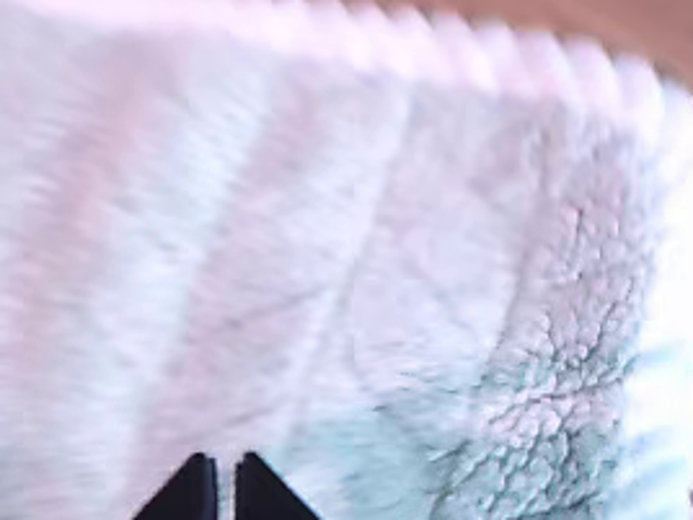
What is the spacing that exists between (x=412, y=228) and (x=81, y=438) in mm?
58

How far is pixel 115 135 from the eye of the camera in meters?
0.181

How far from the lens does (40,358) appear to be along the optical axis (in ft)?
0.579

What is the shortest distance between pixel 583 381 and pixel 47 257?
82 mm

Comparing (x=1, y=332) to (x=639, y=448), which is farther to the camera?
(x=1, y=332)

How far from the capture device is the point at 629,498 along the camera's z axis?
0.514ft

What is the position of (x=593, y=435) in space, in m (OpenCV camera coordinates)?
(0.032, 0.023, 0.159)

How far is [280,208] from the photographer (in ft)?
0.568

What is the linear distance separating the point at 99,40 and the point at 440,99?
56 millimetres

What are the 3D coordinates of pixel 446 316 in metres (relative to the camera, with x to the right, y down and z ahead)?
(0.014, 0.008, 0.166)

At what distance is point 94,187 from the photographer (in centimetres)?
18.0

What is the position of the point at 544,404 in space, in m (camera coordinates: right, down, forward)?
(0.026, 0.019, 0.161)

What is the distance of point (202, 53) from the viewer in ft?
0.590

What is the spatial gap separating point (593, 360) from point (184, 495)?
6.6cm

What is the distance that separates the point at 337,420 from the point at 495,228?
35mm

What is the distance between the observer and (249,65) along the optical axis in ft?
0.584

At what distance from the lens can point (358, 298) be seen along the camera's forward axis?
0.552 feet

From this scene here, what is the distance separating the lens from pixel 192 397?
6.72 inches

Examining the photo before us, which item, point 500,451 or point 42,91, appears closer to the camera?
point 500,451

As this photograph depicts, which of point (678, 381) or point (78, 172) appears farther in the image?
point (78, 172)

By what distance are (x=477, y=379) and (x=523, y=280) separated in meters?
0.015
